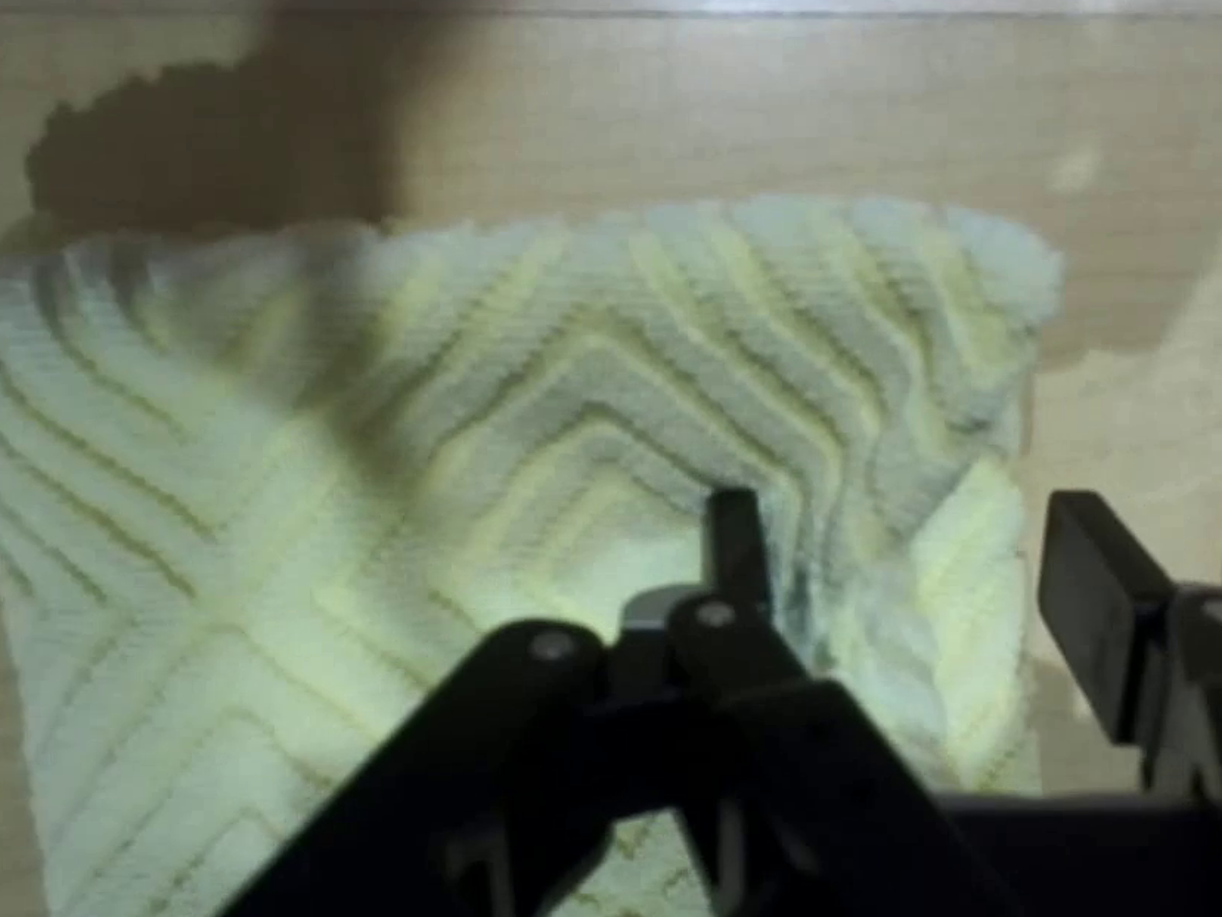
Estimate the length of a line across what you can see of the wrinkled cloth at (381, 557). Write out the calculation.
Real span ≈ 15.6 cm
Edges: (5, 631), (1024, 433)
Span in the image = √((1024 - 5)² + (631 - 433)²) = 1038 px
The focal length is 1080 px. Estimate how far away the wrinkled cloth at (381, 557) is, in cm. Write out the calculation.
Distance from the camera = focal length · real span / span in the image = 1080 · 15.6 / 1038 = 16.2 cm
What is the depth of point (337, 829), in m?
0.09
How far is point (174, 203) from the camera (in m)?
0.19
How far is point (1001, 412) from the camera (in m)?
0.16
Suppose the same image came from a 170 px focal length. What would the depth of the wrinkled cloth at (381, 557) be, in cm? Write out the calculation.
Distance from the camera = focal length · real span / span in the image = 170 · 15.6 / 1038 = 2.6 cm
